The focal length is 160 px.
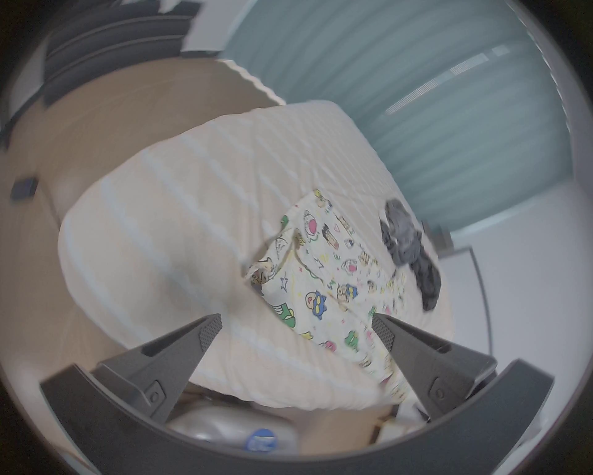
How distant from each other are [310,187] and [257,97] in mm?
1421

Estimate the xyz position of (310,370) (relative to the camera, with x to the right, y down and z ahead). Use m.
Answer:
(0.024, 0.215, 0.213)

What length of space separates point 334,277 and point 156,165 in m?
0.36

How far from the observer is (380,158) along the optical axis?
1332mm

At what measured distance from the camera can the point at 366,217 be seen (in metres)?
0.53

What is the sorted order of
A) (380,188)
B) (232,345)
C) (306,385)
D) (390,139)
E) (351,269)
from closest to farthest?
(232,345), (306,385), (351,269), (380,188), (390,139)

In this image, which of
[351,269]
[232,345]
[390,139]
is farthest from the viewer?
[390,139]

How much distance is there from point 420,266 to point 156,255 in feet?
3.02

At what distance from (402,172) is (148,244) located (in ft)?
6.00

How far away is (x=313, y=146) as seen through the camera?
1.531 ft

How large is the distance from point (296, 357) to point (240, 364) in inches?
3.37

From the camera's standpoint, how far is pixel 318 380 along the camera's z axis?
8.44 inches

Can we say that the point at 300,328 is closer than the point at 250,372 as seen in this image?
No

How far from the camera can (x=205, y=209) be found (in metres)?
0.20

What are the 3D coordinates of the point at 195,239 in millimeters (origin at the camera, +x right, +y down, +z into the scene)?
(-128, 2, 183)

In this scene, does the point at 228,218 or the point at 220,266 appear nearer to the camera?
the point at 220,266

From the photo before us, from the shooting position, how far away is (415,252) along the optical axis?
1.876 feet

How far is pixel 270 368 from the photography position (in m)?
0.18

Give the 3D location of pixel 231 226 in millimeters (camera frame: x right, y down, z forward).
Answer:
(-93, -16, 221)

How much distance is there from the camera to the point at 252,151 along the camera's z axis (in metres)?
0.29

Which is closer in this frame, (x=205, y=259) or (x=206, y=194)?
(x=205, y=259)

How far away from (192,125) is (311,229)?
0.92 metres

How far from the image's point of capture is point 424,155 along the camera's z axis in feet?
3.68
